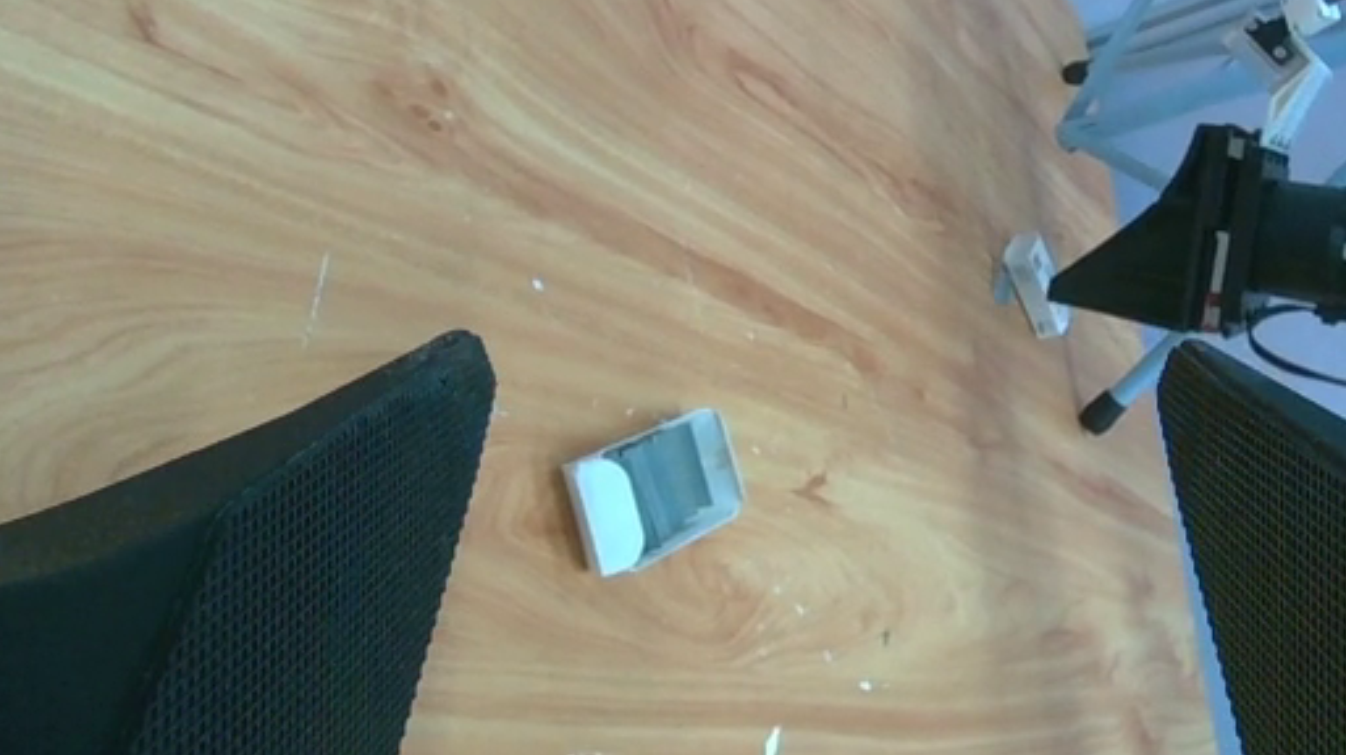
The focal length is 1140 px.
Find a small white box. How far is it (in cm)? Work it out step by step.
Location: (654, 486)
Opposite edges: (633, 438), (679, 547)
Size in pixels = √((679 - 633)² + (547 - 438)²) = 118 px
True size ≈ 3.3 cm
Depth = focal length × true size / size in pixels = 1140 × 3.3 / 118 = 31.9 cm
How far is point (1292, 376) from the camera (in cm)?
85.5
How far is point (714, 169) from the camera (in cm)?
40.8
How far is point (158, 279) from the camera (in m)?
0.217
